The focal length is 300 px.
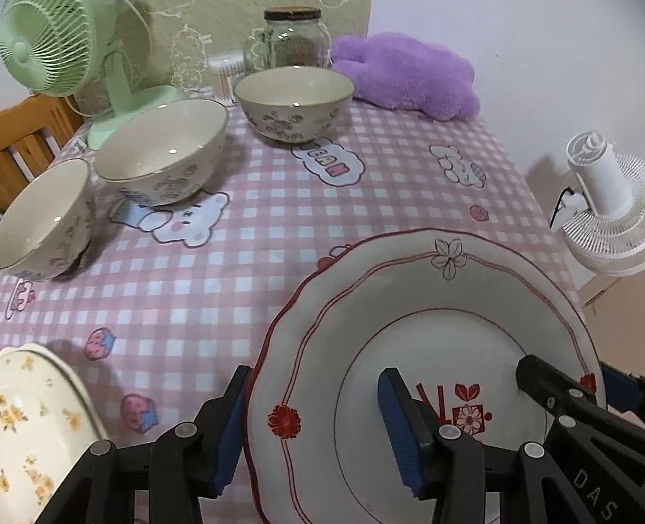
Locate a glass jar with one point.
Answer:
(297, 37)

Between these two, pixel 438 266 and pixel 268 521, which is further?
pixel 438 266

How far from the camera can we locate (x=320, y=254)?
23.3 centimetres

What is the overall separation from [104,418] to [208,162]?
20.8 cm

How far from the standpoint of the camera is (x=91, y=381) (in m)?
0.16

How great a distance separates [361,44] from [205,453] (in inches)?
18.80

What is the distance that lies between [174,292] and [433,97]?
1.302ft

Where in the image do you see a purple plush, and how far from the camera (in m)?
(403,71), 0.338 m

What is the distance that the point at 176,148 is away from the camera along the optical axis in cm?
25.8

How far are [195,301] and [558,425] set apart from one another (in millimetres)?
220

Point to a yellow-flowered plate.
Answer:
(20, 437)

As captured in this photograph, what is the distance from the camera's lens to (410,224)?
0.26 metres

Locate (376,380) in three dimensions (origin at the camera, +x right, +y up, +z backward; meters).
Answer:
(0.024, -0.051, -0.121)

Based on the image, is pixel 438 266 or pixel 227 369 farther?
pixel 227 369

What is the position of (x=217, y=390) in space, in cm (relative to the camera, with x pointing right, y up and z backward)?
(-6.7, -8.0, -16.9)

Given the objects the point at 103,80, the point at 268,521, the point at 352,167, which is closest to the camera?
the point at 268,521

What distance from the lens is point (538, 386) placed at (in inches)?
4.11

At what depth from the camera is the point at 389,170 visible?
0.978 ft

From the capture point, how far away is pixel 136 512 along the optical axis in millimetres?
113

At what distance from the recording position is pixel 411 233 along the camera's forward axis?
0.14 m

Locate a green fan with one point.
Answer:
[54, 37]
